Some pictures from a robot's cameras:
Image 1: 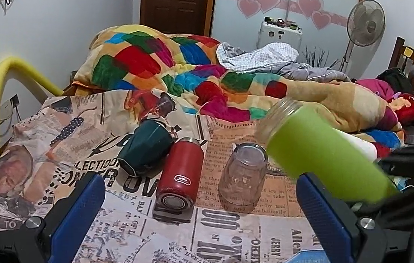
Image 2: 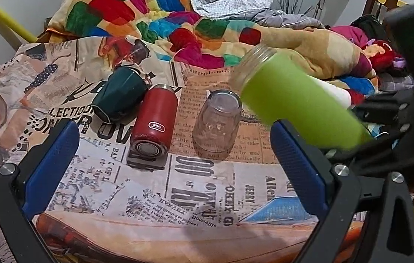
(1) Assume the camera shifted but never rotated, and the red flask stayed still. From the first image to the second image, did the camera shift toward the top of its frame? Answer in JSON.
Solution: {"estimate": "no"}
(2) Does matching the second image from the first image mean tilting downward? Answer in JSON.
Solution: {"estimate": "yes"}
